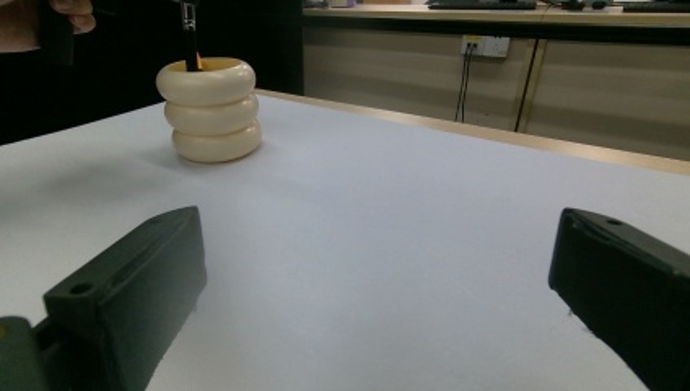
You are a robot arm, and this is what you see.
For this image, determine the depth of the surface at (x=397, y=300). 22.3 cm
Is the surface at (x=503, y=222) or is the surface at (x=181, y=147) the farther one from the camera? the surface at (x=181, y=147)
Could you estimate how far the surface at (x=485, y=144) is from the camera? 43.6 cm
Is the surface at (x=669, y=292) more in the foreground than the surface at (x=371, y=17)? yes
Camera distance of the surface at (x=417, y=199)? 32.6 cm
How long would a straight line from the surface at (x=503, y=222) to the surface at (x=397, y=300) be? 12.8 cm
